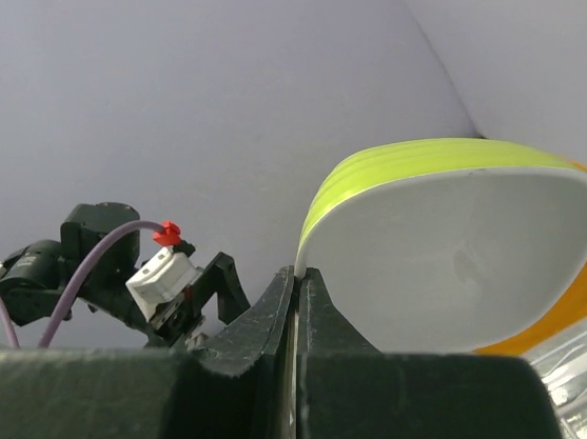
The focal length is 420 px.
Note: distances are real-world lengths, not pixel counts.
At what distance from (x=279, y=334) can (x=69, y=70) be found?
70.1cm

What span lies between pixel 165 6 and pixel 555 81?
1.739 ft

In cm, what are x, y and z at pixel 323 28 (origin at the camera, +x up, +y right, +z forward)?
(30.2, 4.7, 65.5)

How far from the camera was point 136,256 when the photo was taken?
442 millimetres

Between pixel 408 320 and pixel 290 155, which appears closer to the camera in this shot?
pixel 408 320

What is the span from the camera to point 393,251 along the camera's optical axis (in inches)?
6.98

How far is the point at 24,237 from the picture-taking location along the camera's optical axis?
2.560 feet

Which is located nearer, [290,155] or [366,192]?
[366,192]

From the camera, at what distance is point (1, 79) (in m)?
0.644

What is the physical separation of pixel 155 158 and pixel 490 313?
66.0cm

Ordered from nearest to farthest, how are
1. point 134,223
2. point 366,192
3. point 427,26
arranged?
point 366,192 → point 134,223 → point 427,26

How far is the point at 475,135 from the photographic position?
76.6cm

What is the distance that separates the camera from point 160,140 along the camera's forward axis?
28.26 inches

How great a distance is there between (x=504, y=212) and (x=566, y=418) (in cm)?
31.7

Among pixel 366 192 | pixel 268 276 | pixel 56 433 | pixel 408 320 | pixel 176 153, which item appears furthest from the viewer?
pixel 268 276

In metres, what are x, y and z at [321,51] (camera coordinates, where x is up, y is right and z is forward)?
(0.273, 0.047, 0.672)

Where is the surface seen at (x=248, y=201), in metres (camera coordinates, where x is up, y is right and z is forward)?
(0.034, -0.085, 0.791)

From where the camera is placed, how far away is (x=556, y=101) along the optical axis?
0.411 m

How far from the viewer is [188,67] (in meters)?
0.665

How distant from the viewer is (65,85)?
65.7cm

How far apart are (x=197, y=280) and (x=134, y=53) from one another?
1.334 feet

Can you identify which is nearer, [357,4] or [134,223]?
[134,223]

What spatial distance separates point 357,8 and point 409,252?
0.583 m
